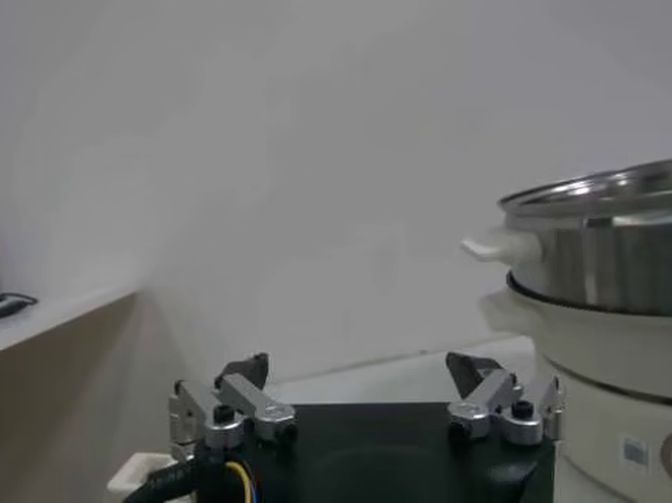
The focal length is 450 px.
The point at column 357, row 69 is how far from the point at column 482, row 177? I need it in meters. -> 0.235 m
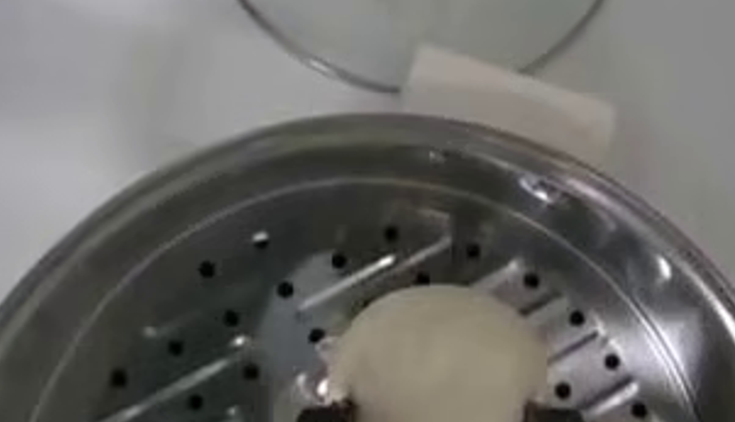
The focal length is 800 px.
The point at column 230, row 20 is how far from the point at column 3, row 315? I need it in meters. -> 0.307 m
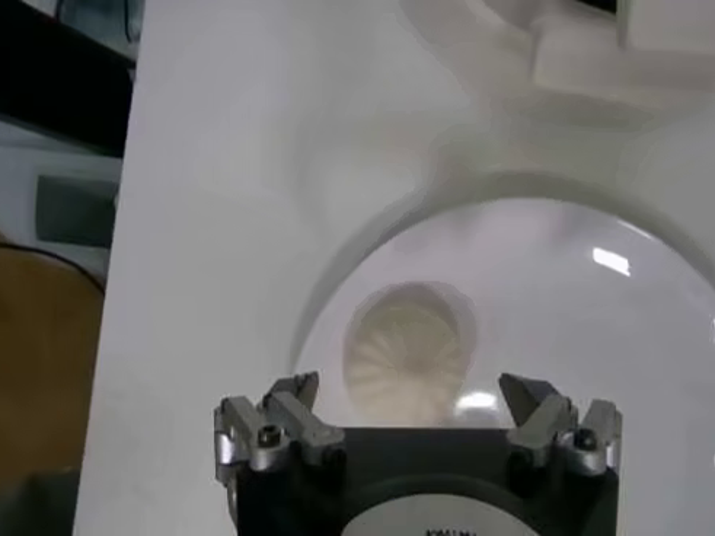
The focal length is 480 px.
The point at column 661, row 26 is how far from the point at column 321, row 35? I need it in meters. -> 0.259 m
